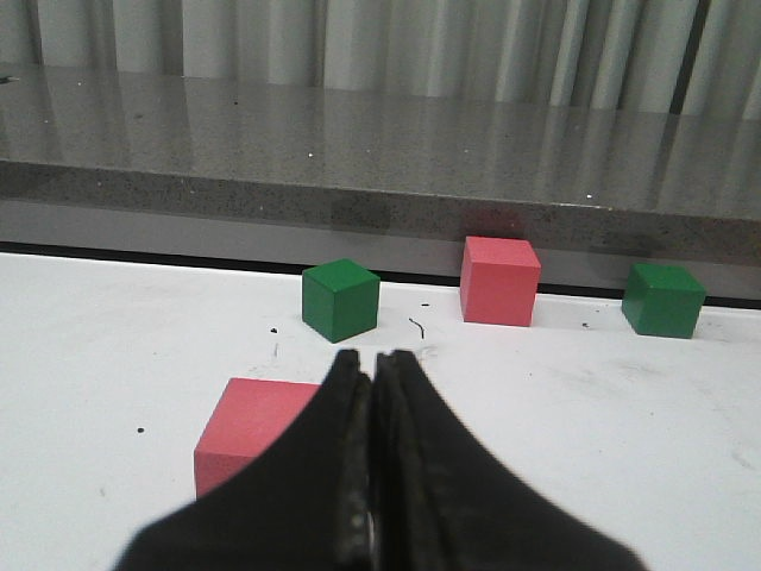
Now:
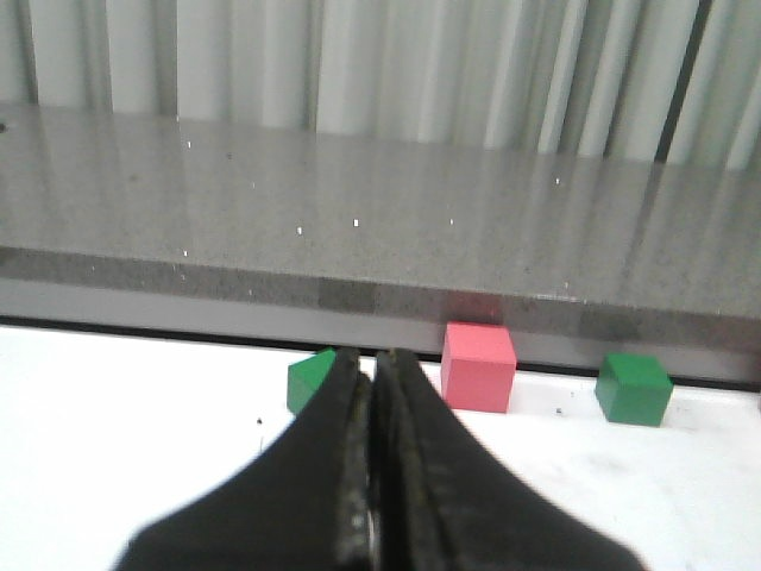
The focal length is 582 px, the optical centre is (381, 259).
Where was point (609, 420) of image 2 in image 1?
[638, 333]
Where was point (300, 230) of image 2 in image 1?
[310, 154]
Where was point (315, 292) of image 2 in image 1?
[328, 207]
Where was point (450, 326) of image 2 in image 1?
[469, 239]
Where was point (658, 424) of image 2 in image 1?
[689, 336]
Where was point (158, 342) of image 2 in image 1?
[167, 263]
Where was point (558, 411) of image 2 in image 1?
[584, 324]
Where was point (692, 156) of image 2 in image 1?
[708, 107]
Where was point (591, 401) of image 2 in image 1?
[618, 317]
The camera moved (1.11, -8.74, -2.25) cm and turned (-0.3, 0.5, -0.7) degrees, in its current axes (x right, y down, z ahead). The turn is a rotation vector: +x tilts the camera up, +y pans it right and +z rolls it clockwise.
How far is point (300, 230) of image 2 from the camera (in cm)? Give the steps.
In image 1: (310, 154)
Lens distortion: small
Without the rotation = (310, 154) rotated by (0.3, -0.5, 0.7) degrees = (306, 150)
Disparity in y = 150 - 230 = -80 px
Pixels from centre = 150 - 259 = -109 px
Depth = (focal length * move down - pixels from centre * move ahead) / disparity = (582 * (-8.74) - (-109) * (-2.25)) / (-80) = (-5086.68 - 245.25) / (-80) = -5331.93 / (-80) = 66.6 cm
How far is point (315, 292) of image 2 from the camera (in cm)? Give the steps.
In image 1: (328, 207)
Lens distortion: small
Without the rotation = (328, 207) rotated by (0.3, -0.5, 0.7) degrees = (324, 203)
Disparity in y = 203 - 292 = -89 px
Pixels from centre = 203 - 259 = -56 px
Depth = (focal length * move down - pixels from centre * move ahead) / disparity = (582 * (-8.74) - (-56) * (-2.25)) / (-89) = (-5086.68 - 126) / (-89) = -5212.68 / (-89) = 58.6 cm
